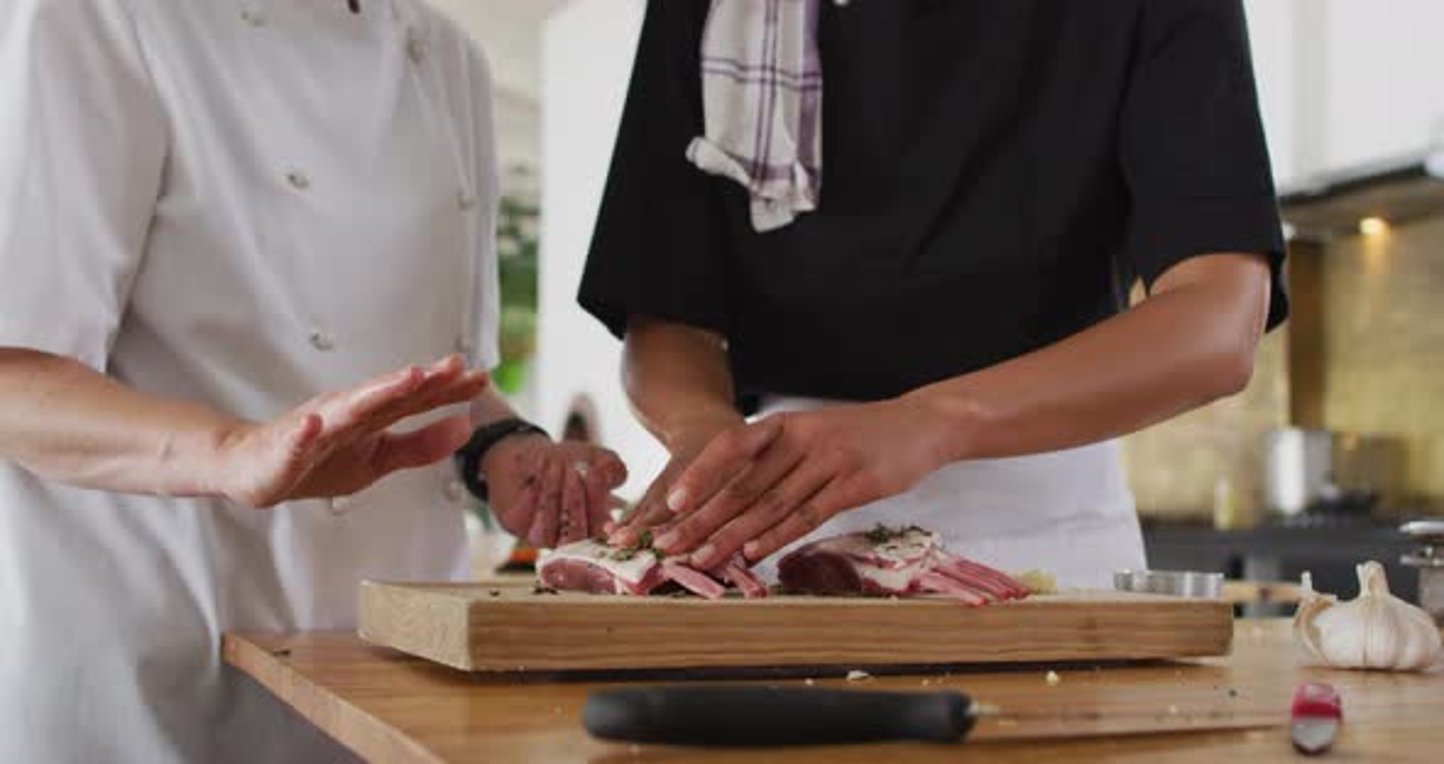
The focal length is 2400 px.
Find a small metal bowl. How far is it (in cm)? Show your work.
Pixel: (1171, 584)
Opposite edges: (1114, 581), (1222, 586)
Size in pixels = √((1222 - 1114)² + (586 - 581)²) = 108 px
True size ≈ 6.0 cm
Depth = focal length · true size / size in pixels = 2400 · 6.0 / 108 = 133.3 cm
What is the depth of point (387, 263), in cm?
138.4
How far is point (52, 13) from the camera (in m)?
1.224
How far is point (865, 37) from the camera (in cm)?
152.9
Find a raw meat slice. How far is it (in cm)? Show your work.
Pixel: (892, 569)
Opposite edges: (781, 559), (1029, 591)
Size in pixels = √((1029 - 781)² + (591 - 559)²) = 250 px
True size ≈ 12.8 cm
Depth = focal length · true size / size in pixels = 2400 · 12.8 / 250 = 122.9 cm
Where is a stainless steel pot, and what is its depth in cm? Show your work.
Pixel: (1330, 471)
Opposite edges: (1264, 471), (1401, 471)
Size in pixels = 1401 - 1264 = 137 px
True size ≈ 18.5 cm
Depth = focal length · true size / size in pixels = 2400 · 18.5 / 137 = 324.1 cm
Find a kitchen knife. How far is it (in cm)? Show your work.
Pixel: (774, 716)
Opposite edges: (583, 716), (975, 716)
Size in pixels = 975 - 583 = 392 px
True size ≈ 14.9 cm
Depth = focal length · true size / size in pixels = 2400 · 14.9 / 392 = 91.2 cm
